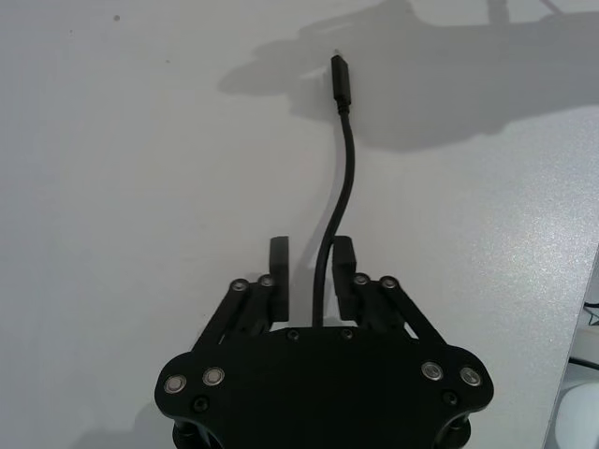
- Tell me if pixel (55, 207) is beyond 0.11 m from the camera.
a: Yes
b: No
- a
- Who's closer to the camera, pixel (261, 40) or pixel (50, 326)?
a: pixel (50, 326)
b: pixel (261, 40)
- a
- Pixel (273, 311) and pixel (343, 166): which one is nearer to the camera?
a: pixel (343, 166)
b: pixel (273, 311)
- b
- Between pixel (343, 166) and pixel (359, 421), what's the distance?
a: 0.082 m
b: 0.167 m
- b
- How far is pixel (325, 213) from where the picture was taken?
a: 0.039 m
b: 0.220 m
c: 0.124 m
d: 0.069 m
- b
